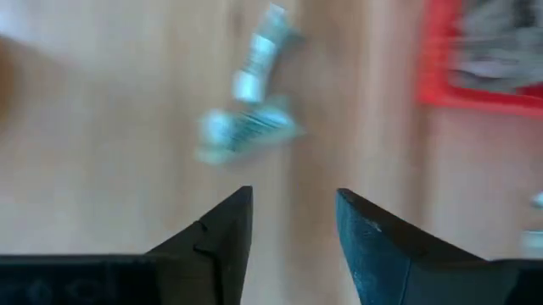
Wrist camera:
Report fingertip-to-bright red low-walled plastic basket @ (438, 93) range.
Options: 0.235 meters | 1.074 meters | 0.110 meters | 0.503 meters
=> 0.110 meters
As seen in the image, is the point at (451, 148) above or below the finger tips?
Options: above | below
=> above
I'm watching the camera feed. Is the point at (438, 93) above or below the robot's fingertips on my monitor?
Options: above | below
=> above
